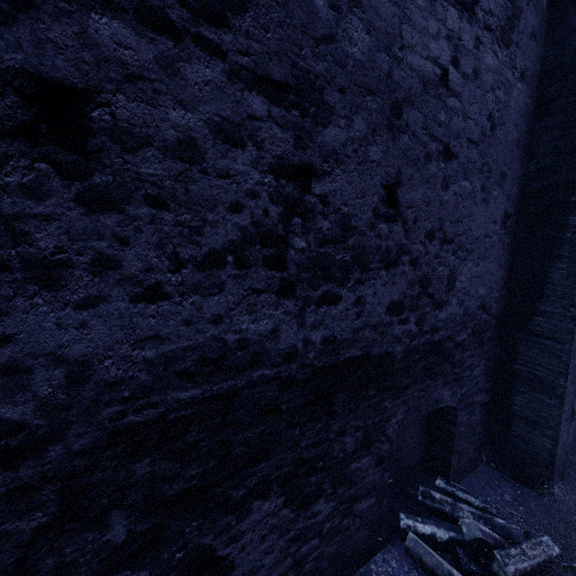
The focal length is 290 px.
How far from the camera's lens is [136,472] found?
5.37 feet

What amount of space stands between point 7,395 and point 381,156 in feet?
9.17

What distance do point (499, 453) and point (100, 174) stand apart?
6.04 meters

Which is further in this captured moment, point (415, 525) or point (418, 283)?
point (415, 525)

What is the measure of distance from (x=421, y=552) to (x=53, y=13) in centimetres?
500

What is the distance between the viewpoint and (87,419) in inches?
58.3

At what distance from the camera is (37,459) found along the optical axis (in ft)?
4.56

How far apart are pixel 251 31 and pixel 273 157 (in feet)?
2.29

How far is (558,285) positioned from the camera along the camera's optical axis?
3770mm

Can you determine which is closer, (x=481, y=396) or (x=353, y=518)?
(x=353, y=518)

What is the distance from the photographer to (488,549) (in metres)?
3.07

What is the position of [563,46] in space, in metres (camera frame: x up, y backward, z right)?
(3.03, -3.61, 3.45)

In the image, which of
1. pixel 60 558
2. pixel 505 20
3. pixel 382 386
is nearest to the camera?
pixel 60 558

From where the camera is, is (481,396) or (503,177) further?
(481,396)

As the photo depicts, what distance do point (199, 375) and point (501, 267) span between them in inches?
167

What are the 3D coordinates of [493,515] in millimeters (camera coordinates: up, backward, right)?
(-2850, -3611, 2579)

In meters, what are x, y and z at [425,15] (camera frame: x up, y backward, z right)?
(2.33, -2.47, 1.18)

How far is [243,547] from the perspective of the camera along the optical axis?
212 cm

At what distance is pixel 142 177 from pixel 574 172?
16.0 feet

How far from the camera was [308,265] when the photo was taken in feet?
6.93

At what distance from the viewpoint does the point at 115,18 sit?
135 centimetres

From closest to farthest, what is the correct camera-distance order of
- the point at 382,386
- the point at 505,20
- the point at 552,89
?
the point at 382,386 → the point at 505,20 → the point at 552,89

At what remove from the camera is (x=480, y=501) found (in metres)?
3.75
